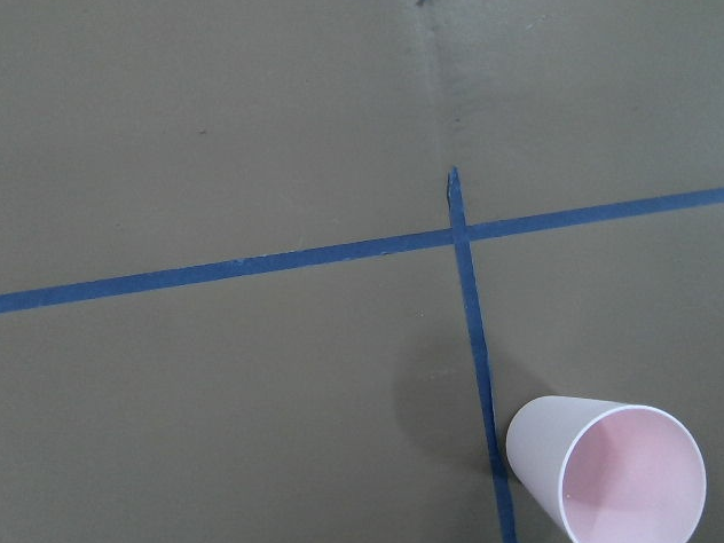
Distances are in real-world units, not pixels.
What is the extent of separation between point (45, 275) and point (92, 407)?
0.255 ft

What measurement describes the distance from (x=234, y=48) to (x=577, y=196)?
9.17 inches

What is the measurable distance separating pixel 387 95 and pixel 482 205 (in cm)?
9.0

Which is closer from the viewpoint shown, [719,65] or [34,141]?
[34,141]

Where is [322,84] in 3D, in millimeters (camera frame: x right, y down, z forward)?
(-24, -114, 324)

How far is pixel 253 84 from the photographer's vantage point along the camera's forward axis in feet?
1.045

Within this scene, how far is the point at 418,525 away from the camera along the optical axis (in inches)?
12.48

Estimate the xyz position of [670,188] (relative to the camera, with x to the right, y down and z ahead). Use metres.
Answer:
(0.206, -0.055, 0.355)

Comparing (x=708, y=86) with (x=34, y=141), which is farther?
(x=708, y=86)

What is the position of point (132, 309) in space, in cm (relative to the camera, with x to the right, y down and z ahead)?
(-13.0, 2.2, 30.0)

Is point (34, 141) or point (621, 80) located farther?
point (621, 80)

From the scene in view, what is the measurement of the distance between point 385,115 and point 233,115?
0.301ft

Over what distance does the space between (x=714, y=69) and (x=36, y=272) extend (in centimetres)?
45.1

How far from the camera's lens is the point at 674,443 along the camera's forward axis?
0.271 meters

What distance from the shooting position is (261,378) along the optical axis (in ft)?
1.013

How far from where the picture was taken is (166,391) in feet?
0.986

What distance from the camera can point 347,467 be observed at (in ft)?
1.025

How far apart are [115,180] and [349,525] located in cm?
24.1

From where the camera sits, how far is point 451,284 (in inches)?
12.95

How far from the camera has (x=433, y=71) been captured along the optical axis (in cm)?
33.5

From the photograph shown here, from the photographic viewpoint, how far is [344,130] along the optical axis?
1.065 feet
